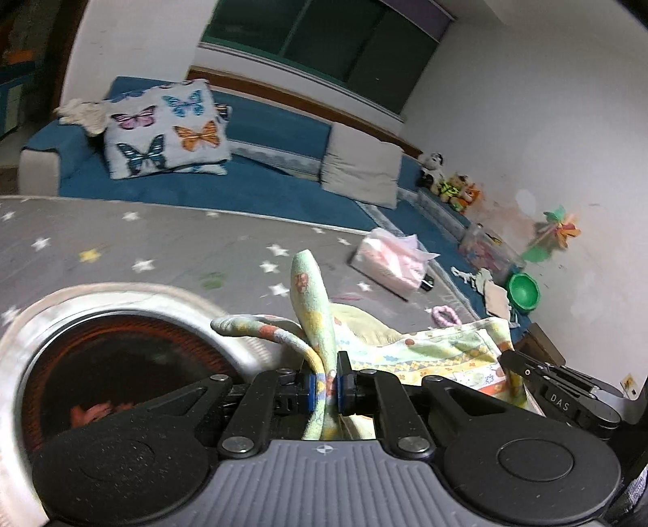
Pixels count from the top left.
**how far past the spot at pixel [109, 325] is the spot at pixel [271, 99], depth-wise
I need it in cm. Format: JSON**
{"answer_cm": 151.3}

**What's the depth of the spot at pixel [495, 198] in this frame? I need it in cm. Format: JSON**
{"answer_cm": 187.6}

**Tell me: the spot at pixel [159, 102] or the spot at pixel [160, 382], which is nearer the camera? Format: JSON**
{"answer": "spot at pixel [160, 382]"}

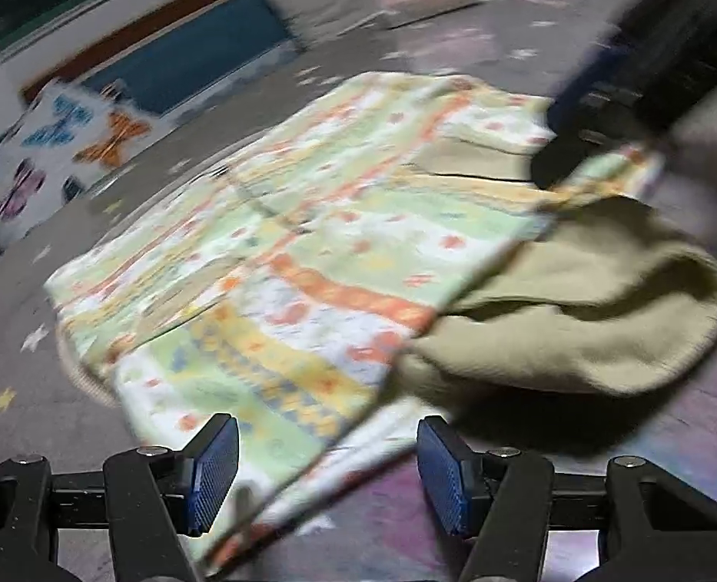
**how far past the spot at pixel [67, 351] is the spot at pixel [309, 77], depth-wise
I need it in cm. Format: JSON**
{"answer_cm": 27.7}

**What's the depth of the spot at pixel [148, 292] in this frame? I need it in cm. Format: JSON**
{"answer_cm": 32.7}

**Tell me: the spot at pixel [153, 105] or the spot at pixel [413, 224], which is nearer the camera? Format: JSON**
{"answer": "spot at pixel [413, 224]"}

